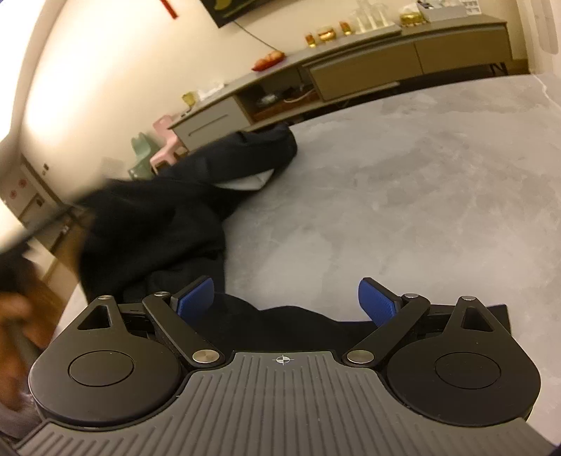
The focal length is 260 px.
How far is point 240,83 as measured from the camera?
1455 mm

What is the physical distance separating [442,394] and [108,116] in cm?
297.8

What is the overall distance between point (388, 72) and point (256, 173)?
1110 millimetres

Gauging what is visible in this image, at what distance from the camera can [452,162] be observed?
0.839ft

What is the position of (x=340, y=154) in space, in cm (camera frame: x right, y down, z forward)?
(8.1, -10.1, 36.9)

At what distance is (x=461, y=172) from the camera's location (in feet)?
0.79

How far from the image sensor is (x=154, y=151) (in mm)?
2264

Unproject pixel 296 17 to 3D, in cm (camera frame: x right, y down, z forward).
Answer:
(6.4, -124.9, 122.7)

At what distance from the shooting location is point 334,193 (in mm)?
319

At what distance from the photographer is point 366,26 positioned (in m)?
1.09

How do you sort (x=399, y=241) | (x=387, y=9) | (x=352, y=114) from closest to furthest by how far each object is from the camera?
(x=399, y=241) → (x=352, y=114) → (x=387, y=9)

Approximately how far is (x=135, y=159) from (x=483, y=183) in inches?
118.69

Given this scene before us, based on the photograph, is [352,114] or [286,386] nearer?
[286,386]

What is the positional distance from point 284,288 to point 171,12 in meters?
2.04

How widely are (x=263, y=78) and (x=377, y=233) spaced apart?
1363 millimetres

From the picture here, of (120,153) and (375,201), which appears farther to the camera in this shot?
(120,153)

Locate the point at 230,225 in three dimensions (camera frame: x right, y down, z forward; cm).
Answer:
(-8.0, 0.1, 38.1)

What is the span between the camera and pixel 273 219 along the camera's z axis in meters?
0.34

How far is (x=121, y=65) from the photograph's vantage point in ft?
5.37

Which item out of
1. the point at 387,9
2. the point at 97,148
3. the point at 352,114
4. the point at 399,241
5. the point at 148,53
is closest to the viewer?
the point at 399,241

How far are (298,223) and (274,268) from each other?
6.3 centimetres

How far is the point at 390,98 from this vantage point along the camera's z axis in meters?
0.42

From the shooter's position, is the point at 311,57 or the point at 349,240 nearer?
the point at 349,240
